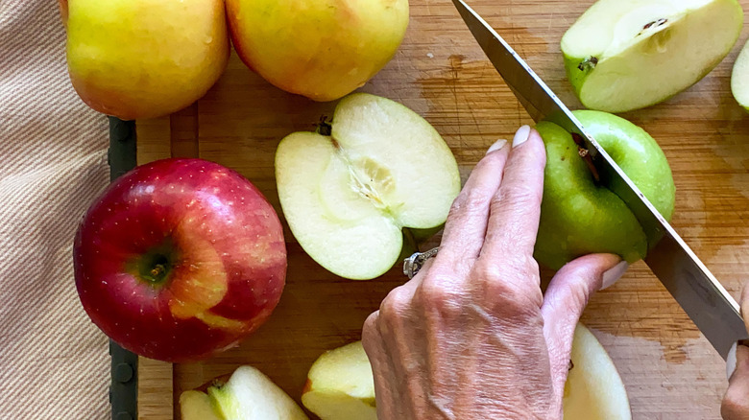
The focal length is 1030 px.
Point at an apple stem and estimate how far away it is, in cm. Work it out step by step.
Position in the image: (586, 156)
Edge pixels: (573, 132), (599, 182)
Size in the image = sqrt((599 - 573)^2 + (182 - 132)^2) = 56 px
Actual size ≈ 2.1 cm
Distance from the camera = focal length * actual size / size in the image = 1030 * 2.1 / 56 = 38.6 cm
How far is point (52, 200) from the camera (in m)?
0.444
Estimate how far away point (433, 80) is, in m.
0.440
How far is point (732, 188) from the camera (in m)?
0.436
